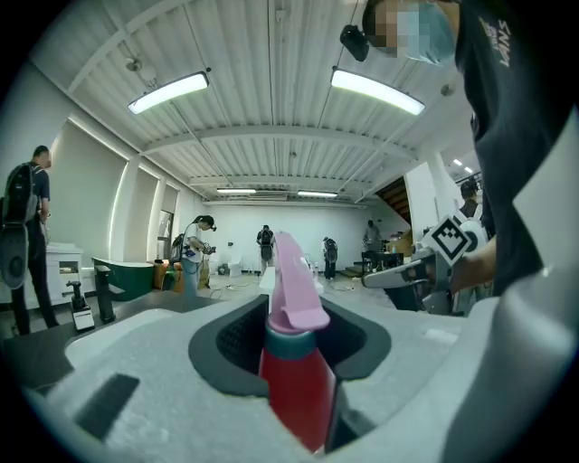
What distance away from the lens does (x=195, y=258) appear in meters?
1.689

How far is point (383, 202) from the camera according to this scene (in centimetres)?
502.1

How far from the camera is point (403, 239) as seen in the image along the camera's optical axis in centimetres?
270.9

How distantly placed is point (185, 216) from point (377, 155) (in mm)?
5588

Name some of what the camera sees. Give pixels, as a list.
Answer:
- spray bottle (294, 384)

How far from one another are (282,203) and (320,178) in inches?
65.43

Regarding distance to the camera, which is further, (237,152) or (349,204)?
(349,204)

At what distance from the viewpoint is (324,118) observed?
5.849 ft

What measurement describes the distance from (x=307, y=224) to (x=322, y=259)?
56.78 inches

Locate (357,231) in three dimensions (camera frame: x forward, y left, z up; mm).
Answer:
(5152, -2703, -82)

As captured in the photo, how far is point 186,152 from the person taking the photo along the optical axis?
2386 millimetres

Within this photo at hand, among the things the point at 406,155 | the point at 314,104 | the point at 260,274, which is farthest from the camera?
the point at 260,274

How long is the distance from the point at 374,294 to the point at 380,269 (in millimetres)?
818

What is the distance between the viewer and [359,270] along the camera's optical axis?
440.4cm

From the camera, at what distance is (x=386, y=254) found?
270.8 centimetres

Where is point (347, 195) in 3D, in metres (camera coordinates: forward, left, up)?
(4.517, -2.017, 1.202)

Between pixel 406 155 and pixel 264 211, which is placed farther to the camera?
pixel 264 211

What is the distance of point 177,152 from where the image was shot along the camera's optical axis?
7.610 ft
